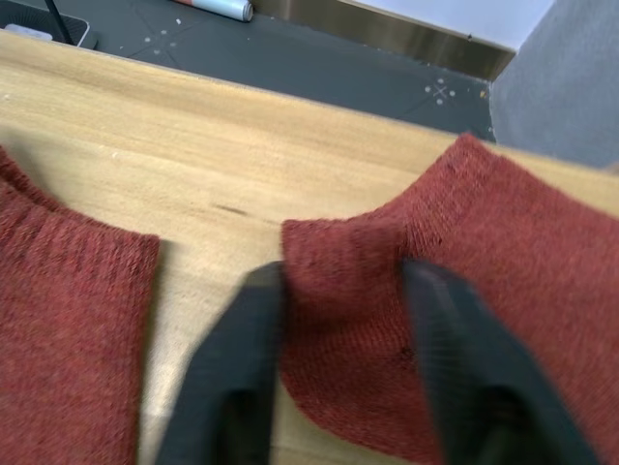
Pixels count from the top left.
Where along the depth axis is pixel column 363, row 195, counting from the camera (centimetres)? That's 12.5 cm.
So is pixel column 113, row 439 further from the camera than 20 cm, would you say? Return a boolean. False
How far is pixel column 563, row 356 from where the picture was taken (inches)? The depth is 3.8 in.
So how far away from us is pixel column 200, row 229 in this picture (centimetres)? Close to 11.6 cm.
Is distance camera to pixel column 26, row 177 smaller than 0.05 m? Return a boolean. False
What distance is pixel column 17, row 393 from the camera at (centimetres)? I'd say 8.5 cm.
